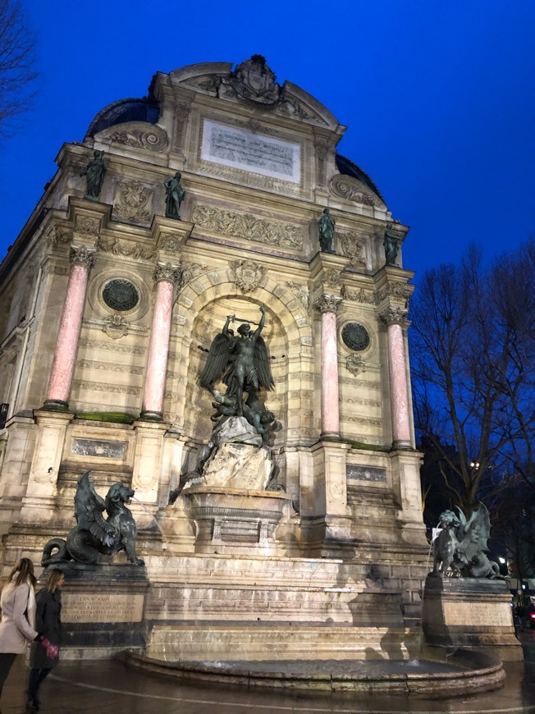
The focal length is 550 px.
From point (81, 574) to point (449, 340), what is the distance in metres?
17.9

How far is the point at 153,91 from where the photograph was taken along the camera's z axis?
70.4 feet

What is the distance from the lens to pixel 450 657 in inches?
358

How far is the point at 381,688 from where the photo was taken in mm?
6176

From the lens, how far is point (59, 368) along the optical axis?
48.9ft

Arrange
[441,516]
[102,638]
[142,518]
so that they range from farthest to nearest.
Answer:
1. [142,518]
2. [441,516]
3. [102,638]

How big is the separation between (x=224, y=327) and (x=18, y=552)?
9.08 meters

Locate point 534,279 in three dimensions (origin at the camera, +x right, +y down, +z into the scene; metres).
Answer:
(9.81, -2.85, 20.12)

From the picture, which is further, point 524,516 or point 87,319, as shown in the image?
point 524,516

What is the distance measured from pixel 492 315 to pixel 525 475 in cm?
612

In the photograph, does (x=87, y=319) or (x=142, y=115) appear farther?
(x=142, y=115)

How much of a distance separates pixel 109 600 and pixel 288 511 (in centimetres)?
845

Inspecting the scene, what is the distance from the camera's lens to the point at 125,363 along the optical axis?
16438 mm

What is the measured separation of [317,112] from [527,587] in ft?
146

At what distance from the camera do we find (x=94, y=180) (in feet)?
56.3

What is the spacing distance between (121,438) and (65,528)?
2.82 m

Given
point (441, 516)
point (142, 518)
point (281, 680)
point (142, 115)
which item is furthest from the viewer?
point (142, 115)

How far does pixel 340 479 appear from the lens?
54.1ft

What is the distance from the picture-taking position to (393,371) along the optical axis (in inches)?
733

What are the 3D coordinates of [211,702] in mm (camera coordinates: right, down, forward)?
(-581, 3574, 5660)

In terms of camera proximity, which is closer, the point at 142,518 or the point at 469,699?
the point at 469,699

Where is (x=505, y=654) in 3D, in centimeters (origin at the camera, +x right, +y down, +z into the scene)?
(440, 551, 1016)

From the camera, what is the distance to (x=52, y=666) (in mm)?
5426
